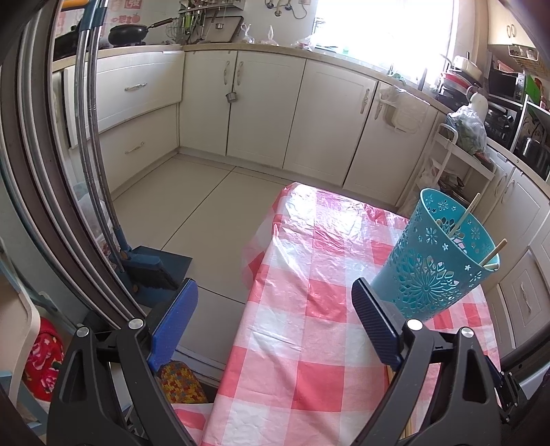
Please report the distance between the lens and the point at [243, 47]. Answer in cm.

81.2 cm

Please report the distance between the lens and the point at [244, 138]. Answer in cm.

117.0 cm

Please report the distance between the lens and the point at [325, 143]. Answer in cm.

106.9 cm

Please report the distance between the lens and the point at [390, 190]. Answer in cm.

111.0 cm

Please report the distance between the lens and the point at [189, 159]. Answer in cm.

131.5 cm

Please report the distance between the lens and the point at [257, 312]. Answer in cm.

22.4 cm

